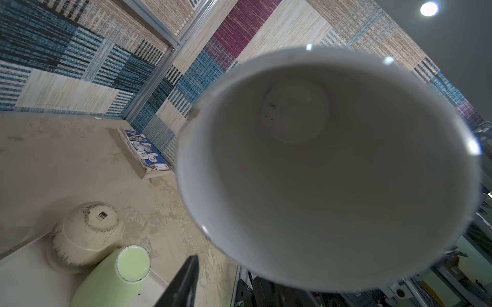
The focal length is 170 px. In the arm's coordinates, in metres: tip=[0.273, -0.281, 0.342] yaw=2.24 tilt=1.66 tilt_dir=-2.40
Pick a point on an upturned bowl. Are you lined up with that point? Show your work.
Upturned bowl: at (85, 233)
Going straight down, the gripper lands: below the picture
Offset right in the picture: about -0.092 m
Offset up in the picture: about 0.145 m
Picture right, in the arm's axes = (cos(yaw), sin(yaw)) = (cos(2.24), sin(2.24)) = (-0.620, 0.784)
Picture up, in the arm's axes = (-sin(yaw), cos(yaw)) = (-0.784, -0.620)
Move = offset right * picture right + offset up * picture up = -0.092 * (-0.620, 0.784) + 0.145 * (-0.784, -0.620) = (-0.057, -0.162) m
New position = tip + move = (0.273, -0.281) + (-0.057, -0.162) = (0.216, -0.443) m
Distance to move = sqrt((-0.057)^2 + (-0.162)^2) = 0.172 m
Lined up (within 0.02 m)? 0.172 >= 0.02, so no
